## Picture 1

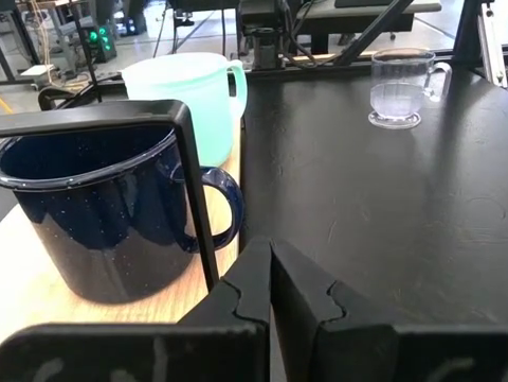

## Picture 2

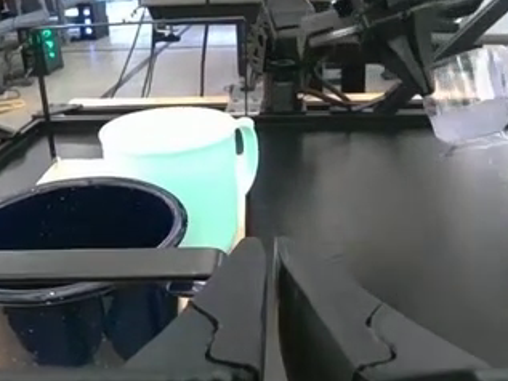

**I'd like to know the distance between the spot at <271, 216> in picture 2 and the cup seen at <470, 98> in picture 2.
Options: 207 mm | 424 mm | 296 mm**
207 mm

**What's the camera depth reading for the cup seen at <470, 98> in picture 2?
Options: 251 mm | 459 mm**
459 mm

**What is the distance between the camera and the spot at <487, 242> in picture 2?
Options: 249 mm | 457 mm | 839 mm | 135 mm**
457 mm

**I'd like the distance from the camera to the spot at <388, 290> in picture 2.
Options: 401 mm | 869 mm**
401 mm

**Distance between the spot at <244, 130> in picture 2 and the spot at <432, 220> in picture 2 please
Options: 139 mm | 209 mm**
209 mm

